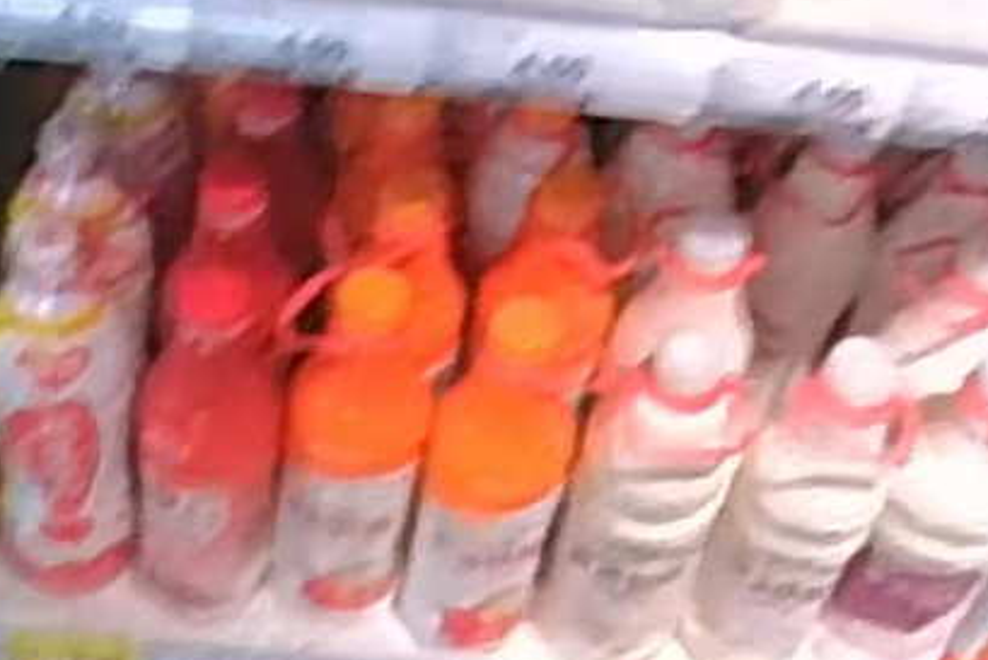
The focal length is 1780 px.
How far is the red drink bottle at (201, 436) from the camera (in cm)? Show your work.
Endpoints: (219, 260), (199, 612)
Actual size ≈ 22.4 cm
Size in the image = √((219 − 199)² + (612 − 260)²) = 353 px
Distance from the camera = focal length × actual size ÷ size in the image = 1780 × 22.4 ÷ 353 = 113.0 cm
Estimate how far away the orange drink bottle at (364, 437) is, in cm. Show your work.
Endpoints: (395, 265), (311, 613)
Actual size ≈ 22.8 cm
Size in the image = √((395 − 311)² + (613 − 265)²) = 358 px
Distance from the camera = focal length × actual size ÷ size in the image = 1780 × 22.8 ÷ 358 = 113.4 cm
